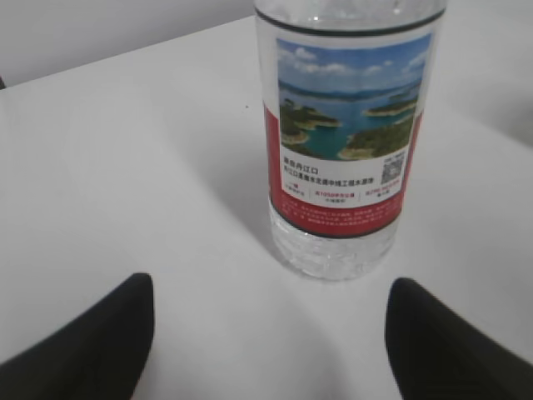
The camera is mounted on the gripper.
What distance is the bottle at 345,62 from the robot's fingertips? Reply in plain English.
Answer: The gap between the jaw tips and the bottle at 345,62 is about 0.071 meters.
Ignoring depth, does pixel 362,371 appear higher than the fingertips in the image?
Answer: No.
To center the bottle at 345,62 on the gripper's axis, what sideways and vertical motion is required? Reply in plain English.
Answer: Aligning the claw with the bottle at 345,62 in the end effector's frame takes 0.021 meters to the right and 0.063 meters up.
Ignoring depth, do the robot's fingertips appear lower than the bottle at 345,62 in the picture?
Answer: Yes.
